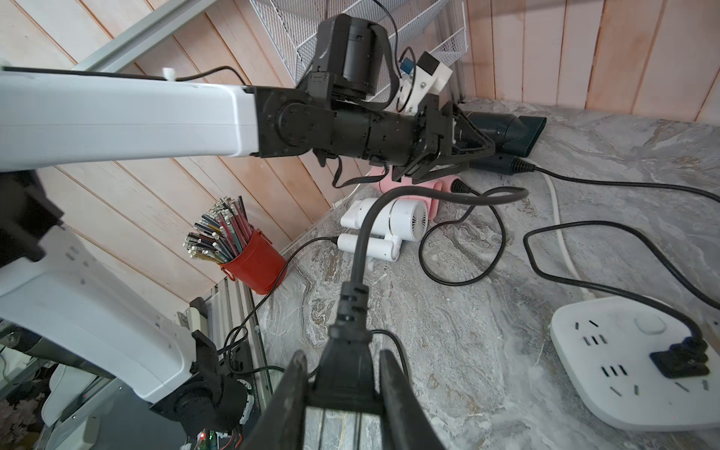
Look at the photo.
Quick one: lateral offset from the jaws to the white dryer at (404, 220)?
Answer:
Best guess: 9.3 cm to the right.
Quick one: lateral offset from the jaws to the white power strip at (642, 390)?
Answer:
Best guess: 24.3 cm to the right.
In the wrist image, what vertical offset does the white power strip at (642, 390) have from the end effector's pointing axis?
Answer:
A correction of 11.9 cm down.
i need the depth for the white dryer at (404, 220)
Answer:
Roughly 40.6 cm.
